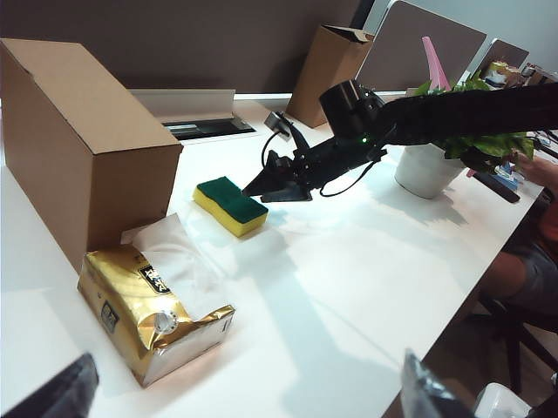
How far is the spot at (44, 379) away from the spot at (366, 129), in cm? Roughly 45.7 centimetres
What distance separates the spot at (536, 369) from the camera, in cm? Roughly 183.5 centimetres
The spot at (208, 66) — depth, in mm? Roughly 872 millimetres
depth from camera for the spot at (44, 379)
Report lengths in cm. Roughly 35.1 centimetres
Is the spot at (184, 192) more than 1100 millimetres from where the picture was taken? No
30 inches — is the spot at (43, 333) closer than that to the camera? Yes
